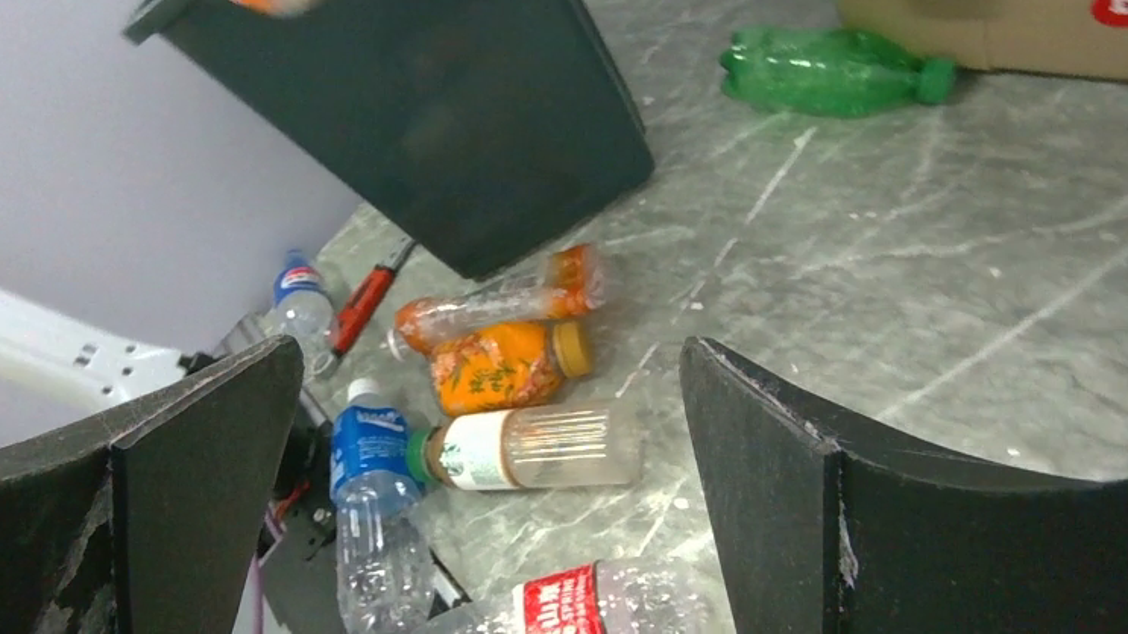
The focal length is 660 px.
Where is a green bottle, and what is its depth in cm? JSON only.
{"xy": [841, 73], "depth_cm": 47.6}
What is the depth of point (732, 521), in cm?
11.3
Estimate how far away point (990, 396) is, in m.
0.34
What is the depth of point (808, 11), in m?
0.60
